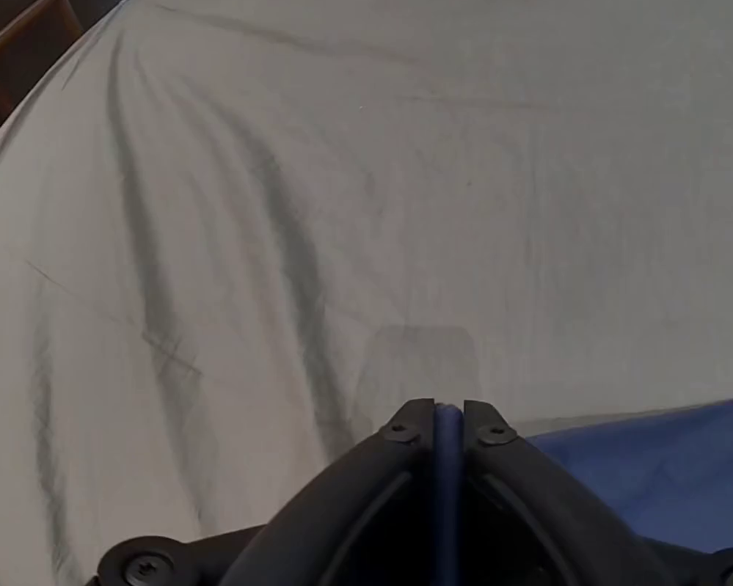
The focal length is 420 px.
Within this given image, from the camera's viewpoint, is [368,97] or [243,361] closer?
[243,361]

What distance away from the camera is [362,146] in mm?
244

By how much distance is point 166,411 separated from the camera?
0.189m

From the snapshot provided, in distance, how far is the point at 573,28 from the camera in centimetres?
26.8

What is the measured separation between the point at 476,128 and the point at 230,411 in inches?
8.05

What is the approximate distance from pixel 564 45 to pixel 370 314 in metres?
0.258

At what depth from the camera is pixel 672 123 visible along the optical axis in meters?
0.198

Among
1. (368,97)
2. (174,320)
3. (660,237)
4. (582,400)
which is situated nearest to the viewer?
(582,400)

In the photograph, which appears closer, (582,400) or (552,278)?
(582,400)

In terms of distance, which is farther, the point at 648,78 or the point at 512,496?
the point at 648,78

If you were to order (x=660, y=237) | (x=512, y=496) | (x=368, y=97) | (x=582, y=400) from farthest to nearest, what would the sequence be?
(x=368, y=97) → (x=660, y=237) → (x=582, y=400) → (x=512, y=496)

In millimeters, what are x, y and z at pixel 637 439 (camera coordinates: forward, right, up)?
(136, 102, -63)

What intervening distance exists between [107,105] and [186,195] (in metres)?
0.241

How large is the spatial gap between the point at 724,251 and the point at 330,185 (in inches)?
8.59

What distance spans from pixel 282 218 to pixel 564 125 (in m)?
0.177

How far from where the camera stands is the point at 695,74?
0.703 feet

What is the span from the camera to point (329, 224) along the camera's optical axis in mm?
220

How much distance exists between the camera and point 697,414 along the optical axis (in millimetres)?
132

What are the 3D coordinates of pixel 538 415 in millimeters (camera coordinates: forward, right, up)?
(151, 65, -50)

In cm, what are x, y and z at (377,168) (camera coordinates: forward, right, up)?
(23.2, 0.5, 7.1)

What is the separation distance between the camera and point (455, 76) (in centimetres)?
26.1

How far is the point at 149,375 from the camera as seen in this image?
20.1 centimetres

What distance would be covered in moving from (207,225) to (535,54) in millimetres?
261
